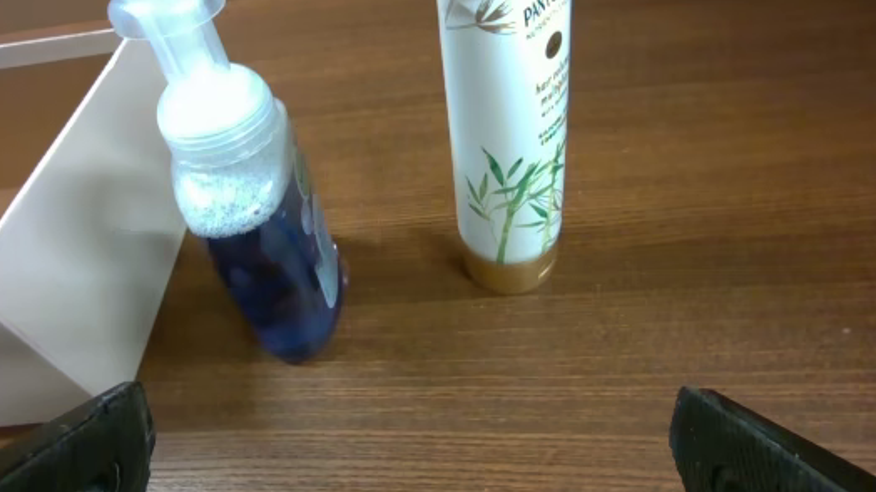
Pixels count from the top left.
<question>The square cream-white cardboard box at (x=24, y=337) — depth (mm)?</question>
<answer>201</answer>
<question>Give the horizontal offset in the image from the fingertips to the square cream-white cardboard box at (x=24, y=337). (in mm)</question>
<answer>left: 151</answer>
